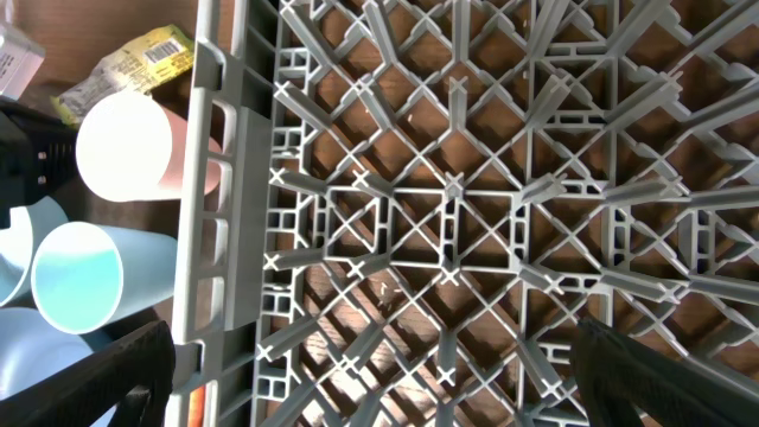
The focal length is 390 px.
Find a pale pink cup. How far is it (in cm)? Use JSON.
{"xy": [133, 132], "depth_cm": 26.4}
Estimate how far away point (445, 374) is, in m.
0.201
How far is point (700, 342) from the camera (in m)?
0.258
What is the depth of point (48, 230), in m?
0.336
